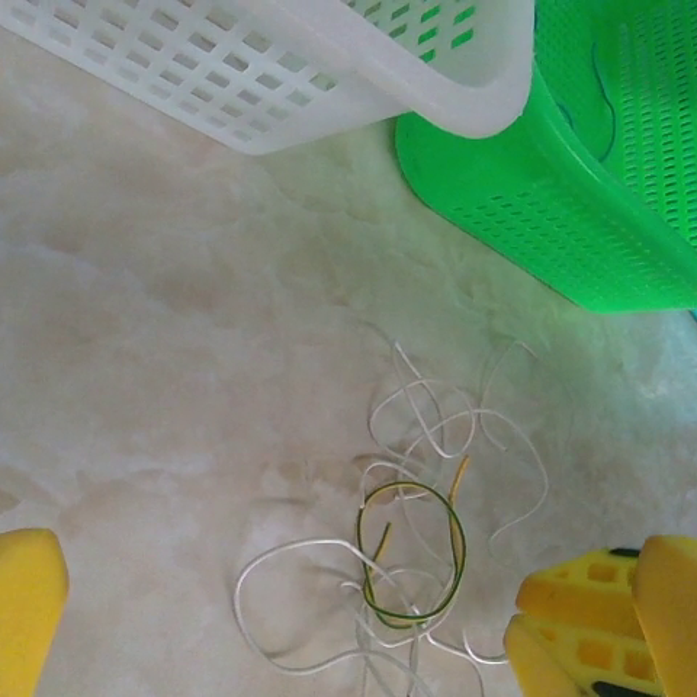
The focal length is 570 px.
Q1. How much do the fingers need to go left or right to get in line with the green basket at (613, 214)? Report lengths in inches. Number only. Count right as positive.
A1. 4.0

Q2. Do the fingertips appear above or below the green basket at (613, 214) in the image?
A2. below

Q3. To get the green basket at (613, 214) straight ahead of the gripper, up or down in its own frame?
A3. up

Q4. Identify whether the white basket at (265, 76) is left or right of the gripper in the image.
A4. left

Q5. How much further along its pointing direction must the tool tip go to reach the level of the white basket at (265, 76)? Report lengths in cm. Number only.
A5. 11.0

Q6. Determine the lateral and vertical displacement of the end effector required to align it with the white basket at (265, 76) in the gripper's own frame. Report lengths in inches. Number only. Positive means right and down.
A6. [-1.0, -2.8]

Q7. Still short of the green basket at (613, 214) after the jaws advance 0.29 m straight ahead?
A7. no

